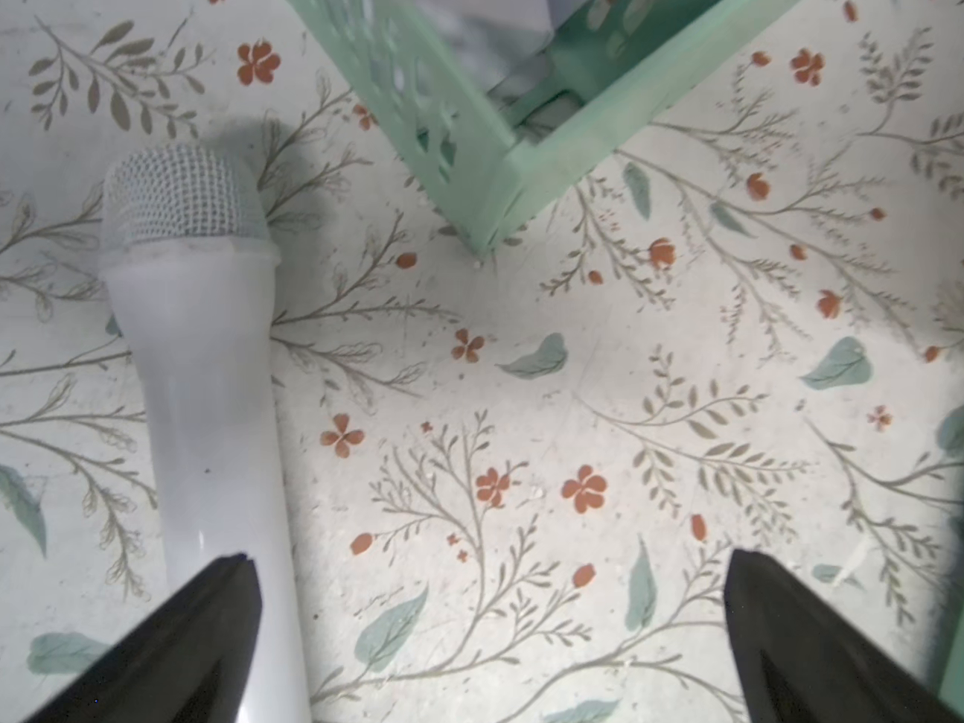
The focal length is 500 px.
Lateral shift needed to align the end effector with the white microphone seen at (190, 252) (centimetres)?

left 8.2

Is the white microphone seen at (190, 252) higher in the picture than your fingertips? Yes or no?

Yes.

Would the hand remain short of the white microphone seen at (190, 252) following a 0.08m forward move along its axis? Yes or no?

No.

